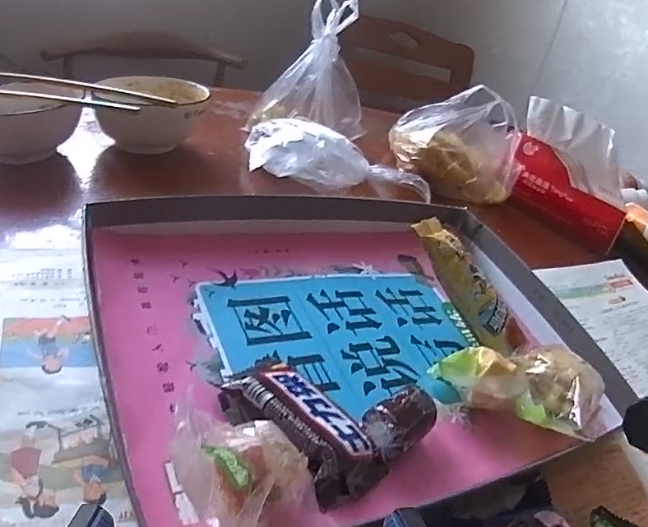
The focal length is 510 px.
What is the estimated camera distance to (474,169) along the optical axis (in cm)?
54.4

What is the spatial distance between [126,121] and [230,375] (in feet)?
0.95

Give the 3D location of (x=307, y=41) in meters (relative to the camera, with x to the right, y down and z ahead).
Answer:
(-0.028, -0.640, 1.358)

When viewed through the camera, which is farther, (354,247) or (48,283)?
(354,247)

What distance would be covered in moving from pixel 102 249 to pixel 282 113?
12.82 inches

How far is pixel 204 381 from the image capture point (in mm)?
231

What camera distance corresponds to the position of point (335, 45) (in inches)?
20.98

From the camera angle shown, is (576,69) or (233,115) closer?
(233,115)

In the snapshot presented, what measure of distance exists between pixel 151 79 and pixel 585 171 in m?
0.52

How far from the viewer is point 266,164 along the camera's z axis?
0.45 metres

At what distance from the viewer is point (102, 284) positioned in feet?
0.85

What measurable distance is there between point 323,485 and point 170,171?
0.34 m

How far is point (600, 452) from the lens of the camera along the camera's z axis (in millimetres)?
286

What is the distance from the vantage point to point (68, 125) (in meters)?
0.40

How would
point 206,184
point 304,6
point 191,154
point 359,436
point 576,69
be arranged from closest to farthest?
point 359,436 < point 206,184 < point 191,154 < point 576,69 < point 304,6

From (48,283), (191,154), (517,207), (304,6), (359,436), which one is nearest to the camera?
(359,436)

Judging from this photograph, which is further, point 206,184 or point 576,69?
point 576,69

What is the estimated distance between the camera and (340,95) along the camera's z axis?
0.55 metres

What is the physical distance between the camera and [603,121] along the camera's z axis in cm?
100.6

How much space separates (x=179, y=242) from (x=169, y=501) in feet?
0.59

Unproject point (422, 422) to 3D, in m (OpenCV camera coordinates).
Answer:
(0.045, 0.069, 0.217)

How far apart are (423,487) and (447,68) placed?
1322 millimetres

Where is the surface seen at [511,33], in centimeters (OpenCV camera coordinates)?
(50.9, -63.7, 120.3)
